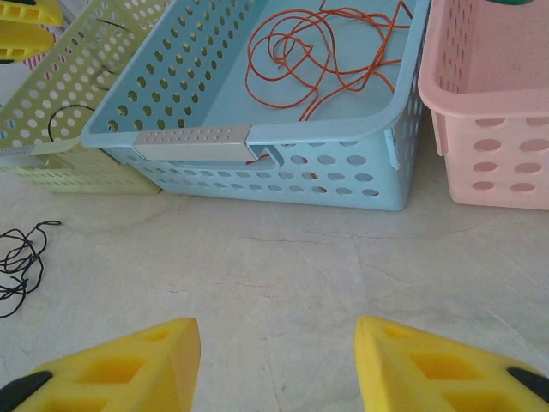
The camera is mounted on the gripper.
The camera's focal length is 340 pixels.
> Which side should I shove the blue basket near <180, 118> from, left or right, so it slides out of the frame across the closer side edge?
right
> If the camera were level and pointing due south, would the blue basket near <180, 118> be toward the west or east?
east
